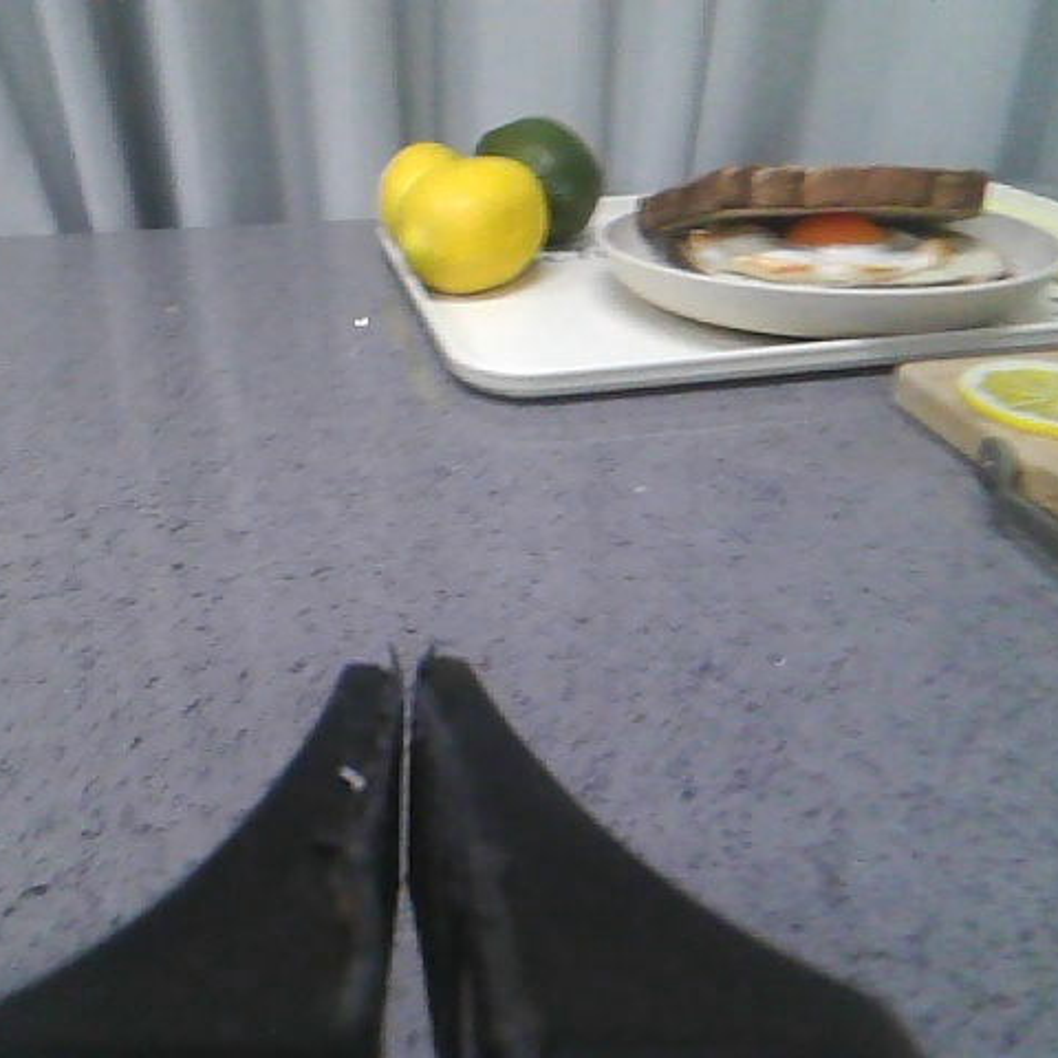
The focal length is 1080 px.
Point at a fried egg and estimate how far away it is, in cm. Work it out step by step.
Position in the image: (827, 247)
Endpoints: (677, 250), (992, 250)
Span in pixels = 992 - 677 = 315 px
Real span ≈ 13.9 cm
Distance = focal length × real span / span in pixels = 1080 × 13.9 / 315 = 47.7 cm
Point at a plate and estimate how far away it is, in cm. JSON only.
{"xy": [715, 298], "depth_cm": 43.9}
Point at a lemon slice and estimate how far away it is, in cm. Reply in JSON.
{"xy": [1052, 397], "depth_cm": 35.6}
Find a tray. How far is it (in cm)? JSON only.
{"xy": [563, 331], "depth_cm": 48.3}
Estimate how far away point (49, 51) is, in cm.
63.6
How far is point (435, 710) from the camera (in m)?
0.105
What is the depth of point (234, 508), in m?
0.348
